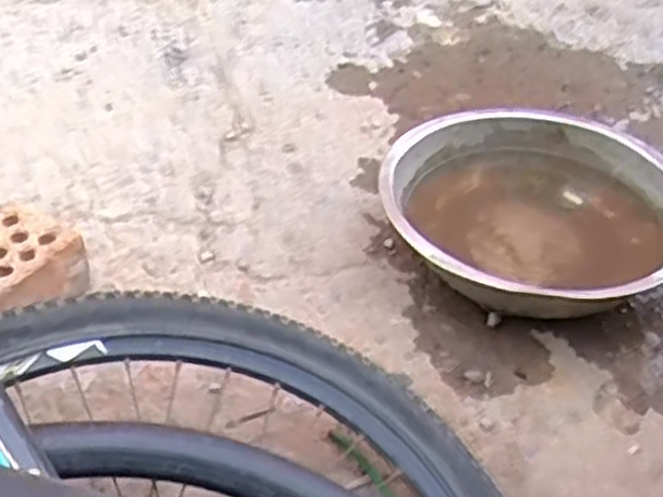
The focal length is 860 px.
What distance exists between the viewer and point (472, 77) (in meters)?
1.42

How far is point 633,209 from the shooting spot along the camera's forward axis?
1.08 metres

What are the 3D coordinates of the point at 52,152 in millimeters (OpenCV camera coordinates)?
(-406, -139, 1266)

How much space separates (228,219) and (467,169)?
327 millimetres

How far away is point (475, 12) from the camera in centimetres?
162.7

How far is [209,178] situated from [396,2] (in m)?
0.62

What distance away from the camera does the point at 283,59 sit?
4.800ft

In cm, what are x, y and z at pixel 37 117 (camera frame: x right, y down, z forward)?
(-45.2, -20.2, 134.0)

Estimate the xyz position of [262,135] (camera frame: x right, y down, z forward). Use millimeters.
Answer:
(-104, -171, 1301)

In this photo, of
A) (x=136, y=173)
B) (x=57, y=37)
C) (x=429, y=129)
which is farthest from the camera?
(x=57, y=37)

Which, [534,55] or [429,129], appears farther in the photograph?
[534,55]

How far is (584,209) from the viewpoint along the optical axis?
110.9cm

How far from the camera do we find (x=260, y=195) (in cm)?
118.7

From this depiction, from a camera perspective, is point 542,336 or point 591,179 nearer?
point 542,336

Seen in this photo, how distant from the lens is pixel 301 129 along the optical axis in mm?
1292

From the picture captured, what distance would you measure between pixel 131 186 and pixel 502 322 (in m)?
0.56

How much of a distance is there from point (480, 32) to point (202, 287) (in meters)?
0.76

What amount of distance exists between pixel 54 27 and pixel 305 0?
461mm

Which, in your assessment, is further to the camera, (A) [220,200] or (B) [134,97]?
(B) [134,97]

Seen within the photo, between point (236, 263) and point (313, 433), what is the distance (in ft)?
0.95

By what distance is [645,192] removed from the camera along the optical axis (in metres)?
1.08

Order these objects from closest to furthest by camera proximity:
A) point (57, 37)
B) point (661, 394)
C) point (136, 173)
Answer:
point (661, 394), point (136, 173), point (57, 37)

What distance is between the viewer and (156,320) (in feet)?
2.55
